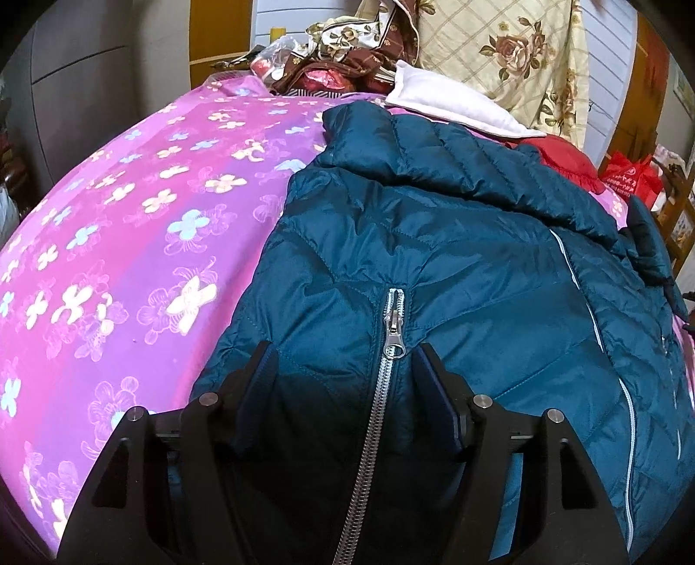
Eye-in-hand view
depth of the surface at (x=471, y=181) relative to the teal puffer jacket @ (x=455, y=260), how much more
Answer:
6.2 cm
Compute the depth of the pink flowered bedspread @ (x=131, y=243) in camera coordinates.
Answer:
17.3 cm
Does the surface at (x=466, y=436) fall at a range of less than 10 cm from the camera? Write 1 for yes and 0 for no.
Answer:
1
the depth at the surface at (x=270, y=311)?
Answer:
12.5 cm
